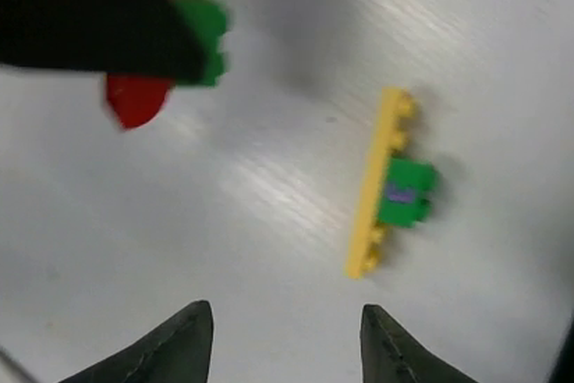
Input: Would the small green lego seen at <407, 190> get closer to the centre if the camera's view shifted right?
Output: yes
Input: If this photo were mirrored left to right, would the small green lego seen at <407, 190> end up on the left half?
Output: yes
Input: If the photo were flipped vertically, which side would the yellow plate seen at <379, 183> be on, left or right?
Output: right
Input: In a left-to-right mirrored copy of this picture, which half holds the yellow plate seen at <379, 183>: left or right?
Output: left
